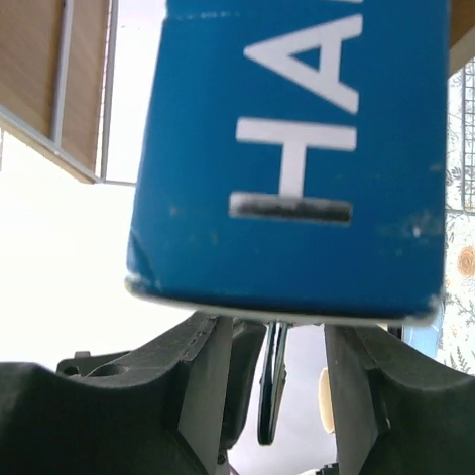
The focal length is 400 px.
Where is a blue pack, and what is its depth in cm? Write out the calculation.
Position in the image: (290, 187)
Edges: (142, 155), (445, 162)
Size in the image = sqrt((445 - 142)**2 + (162 - 155)**2) = 303 px
True size ~ 5.1 cm
Distance from the camera = focal length * true size / size in the image = 400 * 5.1 / 303 = 6.7 cm
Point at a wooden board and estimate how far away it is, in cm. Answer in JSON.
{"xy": [8, 37], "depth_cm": 18.6}
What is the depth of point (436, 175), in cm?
6.6
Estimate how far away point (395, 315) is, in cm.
6.5
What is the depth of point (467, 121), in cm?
50.6
